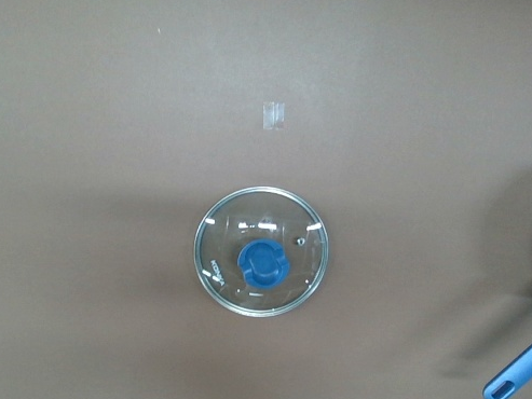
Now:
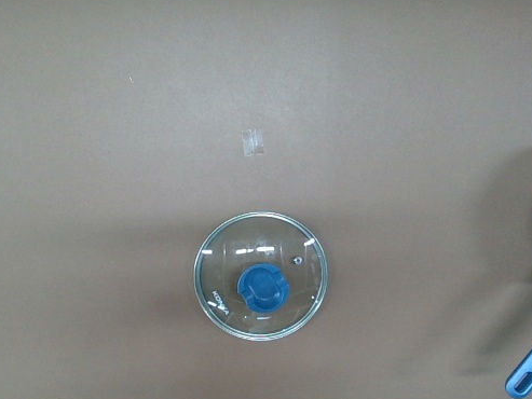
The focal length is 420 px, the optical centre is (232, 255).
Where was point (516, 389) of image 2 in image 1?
[493, 396]
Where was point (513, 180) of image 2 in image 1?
[523, 193]
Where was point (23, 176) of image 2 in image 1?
[33, 115]
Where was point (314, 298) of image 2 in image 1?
[309, 282]
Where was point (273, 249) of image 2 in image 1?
[276, 228]
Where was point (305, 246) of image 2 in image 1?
[308, 230]
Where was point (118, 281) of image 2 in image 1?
[117, 238]
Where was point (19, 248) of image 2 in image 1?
[20, 190]
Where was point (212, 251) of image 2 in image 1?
[215, 221]
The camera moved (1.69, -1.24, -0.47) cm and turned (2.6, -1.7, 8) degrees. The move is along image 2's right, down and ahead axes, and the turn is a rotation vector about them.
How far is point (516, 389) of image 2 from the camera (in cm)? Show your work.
Same point in image 1: (493, 396)
Lens distortion: small
With the camera's turn undone = (493, 396) rotated by (-2.6, 1.7, -8) degrees = (534, 380)
Parallax in x = 534 − 516 = 18 px
Pixels from centre = 534 − 232 = 302 px
Depth = (focal length × move right − pixels from centre × move ahead) ÷ parallax = (420 × 1.69 − 302 × (-0.47)) ÷ 18 = (709.8 − (-141.94)) ÷ 18 = 851.74 ÷ 18 = 47.3 cm
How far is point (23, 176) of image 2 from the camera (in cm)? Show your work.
Same point in image 1: (33, 115)
Lens distortion: small
With the camera's turn undone = (33, 115) rotated by (-2.6, 1.7, -8) degrees = (35, 165)
Parallax in x = 35 − 23 = 12 px
Pixels from centre = 35 − 232 = -197 px
Depth = (focal length × move right − pixels from centre × move ahead) ÷ parallax = (420 × 1.69 − (-197) × (-0.47)) ÷ 12 = (709.8 − 92.59) ÷ 12 = 617.21 ÷ 12 = 51.4 cm
